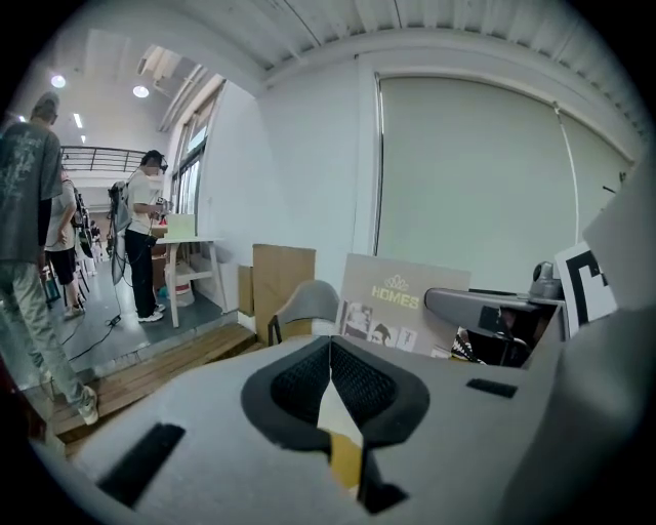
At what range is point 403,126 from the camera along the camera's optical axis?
0.852 meters

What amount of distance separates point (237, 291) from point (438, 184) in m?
1.975

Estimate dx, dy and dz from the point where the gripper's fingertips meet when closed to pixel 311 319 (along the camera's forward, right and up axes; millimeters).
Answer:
(1052, -157, -389)

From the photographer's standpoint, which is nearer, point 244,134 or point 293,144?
point 293,144

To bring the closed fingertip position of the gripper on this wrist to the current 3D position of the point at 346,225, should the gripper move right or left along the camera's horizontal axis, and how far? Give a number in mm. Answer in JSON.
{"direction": "right", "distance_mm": 97}

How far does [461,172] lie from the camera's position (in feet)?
2.492

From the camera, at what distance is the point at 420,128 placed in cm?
80.6

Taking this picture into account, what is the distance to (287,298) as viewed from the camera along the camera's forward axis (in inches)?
46.98

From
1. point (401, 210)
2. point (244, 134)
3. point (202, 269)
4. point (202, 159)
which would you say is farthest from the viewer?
point (202, 159)

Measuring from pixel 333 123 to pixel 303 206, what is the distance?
643 millimetres

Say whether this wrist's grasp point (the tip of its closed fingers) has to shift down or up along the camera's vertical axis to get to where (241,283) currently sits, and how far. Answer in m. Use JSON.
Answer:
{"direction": "down", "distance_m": 0.155}

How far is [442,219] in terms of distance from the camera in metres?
0.873

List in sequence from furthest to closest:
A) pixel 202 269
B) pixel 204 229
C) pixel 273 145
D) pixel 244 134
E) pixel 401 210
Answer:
pixel 204 229 → pixel 202 269 → pixel 244 134 → pixel 273 145 → pixel 401 210

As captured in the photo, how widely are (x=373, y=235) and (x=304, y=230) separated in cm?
48.0

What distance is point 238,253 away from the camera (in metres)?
1.459

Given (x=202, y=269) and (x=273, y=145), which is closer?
(x=273, y=145)

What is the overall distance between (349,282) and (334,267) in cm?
80.2

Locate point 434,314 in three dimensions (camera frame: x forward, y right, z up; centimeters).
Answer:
(14.2, 11.0, -5.5)

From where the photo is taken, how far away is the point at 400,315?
0.552ft

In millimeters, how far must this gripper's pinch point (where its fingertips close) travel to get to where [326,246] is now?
934

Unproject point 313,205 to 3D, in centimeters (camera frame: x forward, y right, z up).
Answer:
(102.7, -11.7, 39.5)

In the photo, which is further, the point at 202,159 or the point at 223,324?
the point at 202,159

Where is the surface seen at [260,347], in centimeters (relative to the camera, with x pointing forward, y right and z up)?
(125.2, -63.6, -77.5)

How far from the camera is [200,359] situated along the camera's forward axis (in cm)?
84.7

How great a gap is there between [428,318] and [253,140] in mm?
1847

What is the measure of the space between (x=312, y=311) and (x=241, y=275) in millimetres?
865

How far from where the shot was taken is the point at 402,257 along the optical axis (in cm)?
102.2
